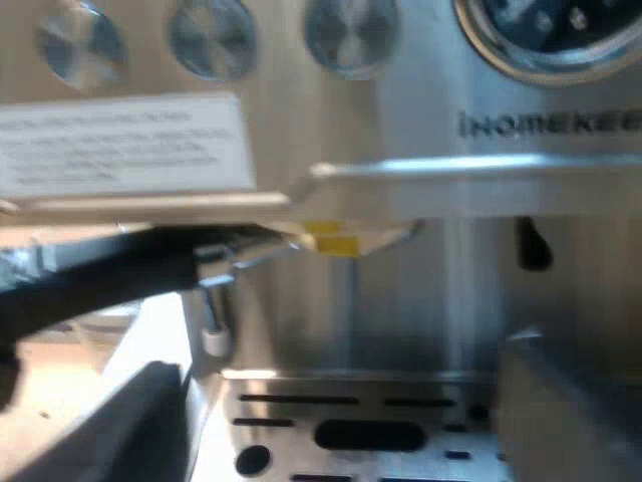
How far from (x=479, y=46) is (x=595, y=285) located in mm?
196

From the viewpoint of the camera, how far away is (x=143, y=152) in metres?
0.153

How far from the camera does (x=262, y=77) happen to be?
0.457 feet

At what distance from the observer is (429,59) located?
0.437 feet

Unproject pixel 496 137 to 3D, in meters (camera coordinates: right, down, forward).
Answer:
(0.038, -0.026, 0.141)

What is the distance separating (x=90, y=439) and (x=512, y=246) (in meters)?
0.235

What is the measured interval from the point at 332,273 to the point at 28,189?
16.4 centimetres

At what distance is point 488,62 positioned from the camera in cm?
13.2

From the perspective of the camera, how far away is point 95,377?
0.443 meters

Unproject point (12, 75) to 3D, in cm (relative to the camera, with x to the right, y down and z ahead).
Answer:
(-7.5, -4.2, 14.6)

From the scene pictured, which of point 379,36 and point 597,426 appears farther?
point 379,36

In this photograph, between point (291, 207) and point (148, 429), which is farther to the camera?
point (291, 207)

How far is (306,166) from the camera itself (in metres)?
0.151

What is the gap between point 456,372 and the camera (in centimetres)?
33.2

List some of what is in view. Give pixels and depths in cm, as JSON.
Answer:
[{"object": "yellow tag", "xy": [331, 241], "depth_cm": 19.9}, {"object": "gauge", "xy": [562, 30], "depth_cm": 12.9}, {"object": "drip tray", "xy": [371, 402], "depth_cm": 32.6}]

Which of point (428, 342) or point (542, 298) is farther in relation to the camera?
point (428, 342)

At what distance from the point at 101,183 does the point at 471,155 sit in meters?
0.094

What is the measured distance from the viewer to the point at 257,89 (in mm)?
141
